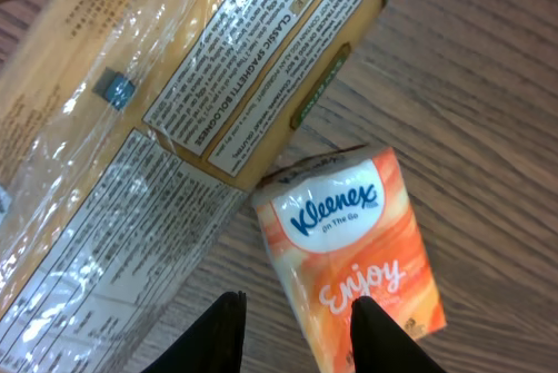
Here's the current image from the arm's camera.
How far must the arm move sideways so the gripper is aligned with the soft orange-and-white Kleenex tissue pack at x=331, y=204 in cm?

right 1.1

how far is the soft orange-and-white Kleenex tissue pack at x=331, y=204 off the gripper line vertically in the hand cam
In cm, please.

up 1.7

